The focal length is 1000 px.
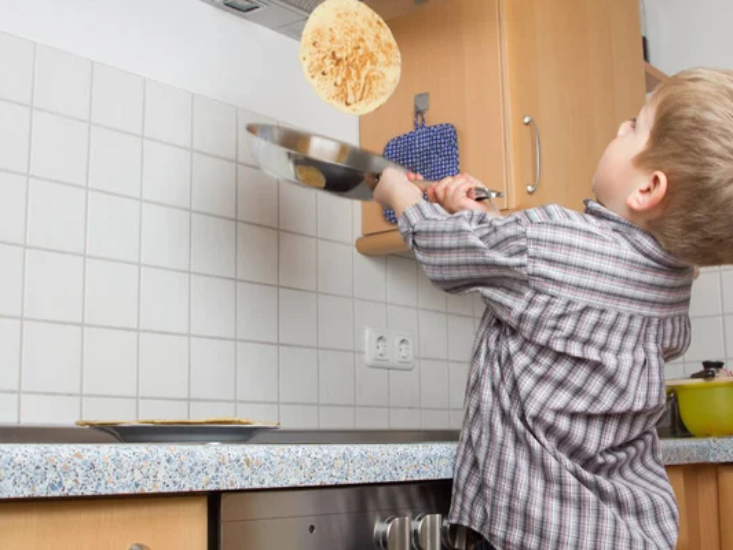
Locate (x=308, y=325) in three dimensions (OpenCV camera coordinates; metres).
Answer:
(-0.11, 0.10, 2.00)

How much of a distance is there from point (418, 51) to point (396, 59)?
486mm

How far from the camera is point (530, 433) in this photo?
1.15m

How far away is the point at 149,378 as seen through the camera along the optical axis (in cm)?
168

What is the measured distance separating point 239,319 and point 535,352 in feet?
2.65

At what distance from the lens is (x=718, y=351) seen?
257 cm

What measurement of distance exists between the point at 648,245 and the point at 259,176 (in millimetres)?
946

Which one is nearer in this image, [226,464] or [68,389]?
[226,464]

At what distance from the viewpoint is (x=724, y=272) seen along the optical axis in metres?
2.58

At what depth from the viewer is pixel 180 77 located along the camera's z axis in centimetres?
183

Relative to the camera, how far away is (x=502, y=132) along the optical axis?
1.97 metres

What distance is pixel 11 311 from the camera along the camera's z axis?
1.51 metres

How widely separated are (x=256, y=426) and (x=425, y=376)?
1176 mm

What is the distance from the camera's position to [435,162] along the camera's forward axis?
6.68ft

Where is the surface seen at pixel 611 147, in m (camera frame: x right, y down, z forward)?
(0.31, -0.16, 1.27)

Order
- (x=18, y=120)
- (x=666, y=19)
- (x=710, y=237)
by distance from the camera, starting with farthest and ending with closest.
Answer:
1. (x=666, y=19)
2. (x=18, y=120)
3. (x=710, y=237)

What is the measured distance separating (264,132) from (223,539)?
0.78 meters

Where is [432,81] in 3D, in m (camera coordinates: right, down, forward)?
(0.14, -0.41, 2.11)

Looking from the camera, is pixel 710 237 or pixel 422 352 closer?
pixel 710 237

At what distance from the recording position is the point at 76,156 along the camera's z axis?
5.35ft

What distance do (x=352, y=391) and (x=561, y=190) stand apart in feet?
1.94

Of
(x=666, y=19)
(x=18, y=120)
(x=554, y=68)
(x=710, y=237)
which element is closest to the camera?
(x=710, y=237)

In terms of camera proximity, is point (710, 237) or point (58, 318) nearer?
point (710, 237)
